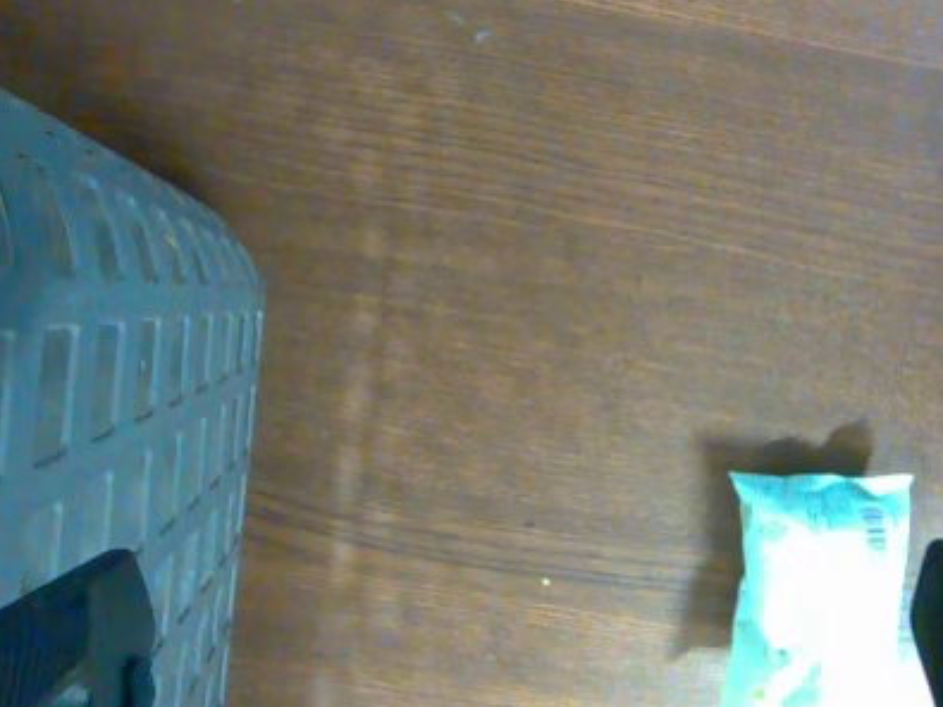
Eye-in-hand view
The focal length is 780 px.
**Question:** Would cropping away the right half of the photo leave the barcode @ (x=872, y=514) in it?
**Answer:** No.

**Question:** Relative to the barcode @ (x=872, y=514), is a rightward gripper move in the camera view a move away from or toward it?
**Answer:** Toward.

